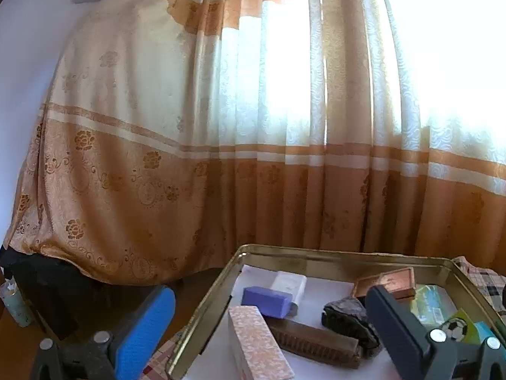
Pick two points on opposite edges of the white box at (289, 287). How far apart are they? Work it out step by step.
Physical size ≈ 3.5 cm
Endpoints: (273, 281), (304, 293)
Size in pixels = √((304 − 273)² + (293 − 281)²) = 33 px
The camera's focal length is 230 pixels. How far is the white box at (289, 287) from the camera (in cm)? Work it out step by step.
Distance = focal length × physical size ÷ size in pixels = 230 × 3.5 ÷ 33 = 24.4 cm
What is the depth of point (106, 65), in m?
0.558
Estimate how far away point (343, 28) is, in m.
0.458
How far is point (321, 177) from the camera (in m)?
0.681
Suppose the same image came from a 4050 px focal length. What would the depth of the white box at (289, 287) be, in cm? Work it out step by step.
Distance = focal length × physical size ÷ size in pixels = 4050 × 3.5 ÷ 33 = 429.5 cm
